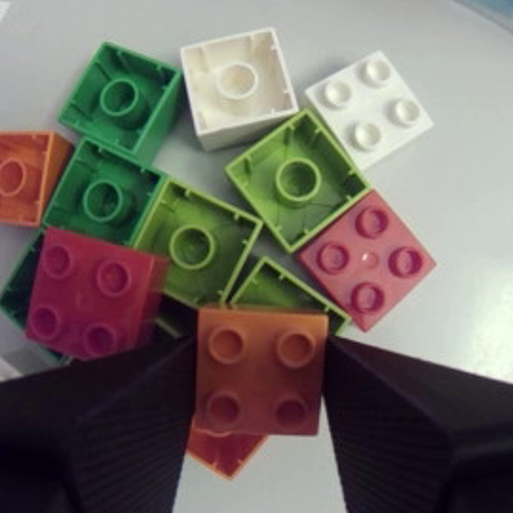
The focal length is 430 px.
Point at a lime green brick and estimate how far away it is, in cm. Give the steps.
Position in the image: (200, 232)
Edges: (144, 224), (238, 269)
Apparent span = √((238 - 144)² + (269 - 224)²) = 104 px
Actual span ≈ 3.1 cm
Distance from the camera = focal length × actual span / apparent span = 430 × 3.1 / 104 = 12.8 cm
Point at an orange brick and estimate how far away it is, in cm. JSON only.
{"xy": [19, 156], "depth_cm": 13.2}
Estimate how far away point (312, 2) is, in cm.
15.4
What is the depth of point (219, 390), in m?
0.093
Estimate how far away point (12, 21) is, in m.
0.154
